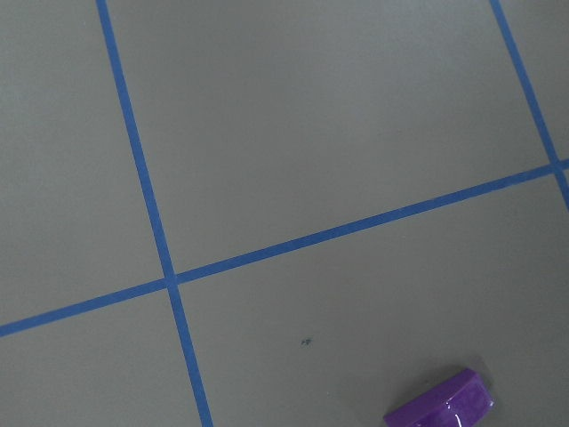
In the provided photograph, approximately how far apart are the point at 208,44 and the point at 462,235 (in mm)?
321

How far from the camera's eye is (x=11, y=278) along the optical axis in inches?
15.38

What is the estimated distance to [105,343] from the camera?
0.39m

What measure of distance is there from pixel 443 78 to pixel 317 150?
15.2 cm

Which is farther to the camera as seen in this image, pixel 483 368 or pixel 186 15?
pixel 186 15

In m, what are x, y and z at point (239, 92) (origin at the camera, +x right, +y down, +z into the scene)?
(-0.046, -0.125, 0.419)

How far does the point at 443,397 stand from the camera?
0.36 m

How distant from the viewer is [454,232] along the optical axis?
40.6 cm

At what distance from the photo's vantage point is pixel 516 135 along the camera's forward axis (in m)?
0.42

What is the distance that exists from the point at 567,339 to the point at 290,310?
10.58 inches

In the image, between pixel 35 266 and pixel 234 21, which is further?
pixel 234 21

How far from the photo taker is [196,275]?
15.56 inches

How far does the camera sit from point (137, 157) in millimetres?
408

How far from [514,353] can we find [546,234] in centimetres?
12.1

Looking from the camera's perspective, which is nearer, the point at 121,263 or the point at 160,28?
the point at 121,263

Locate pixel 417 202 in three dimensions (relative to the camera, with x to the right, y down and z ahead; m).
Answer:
(0.131, -0.013, 0.409)

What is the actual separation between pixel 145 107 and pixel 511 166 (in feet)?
1.23

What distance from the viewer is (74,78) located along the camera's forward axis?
417 mm

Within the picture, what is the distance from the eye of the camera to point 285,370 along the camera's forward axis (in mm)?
386

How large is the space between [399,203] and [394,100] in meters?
0.11

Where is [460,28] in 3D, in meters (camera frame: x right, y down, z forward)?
(0.185, -0.197, 0.434)
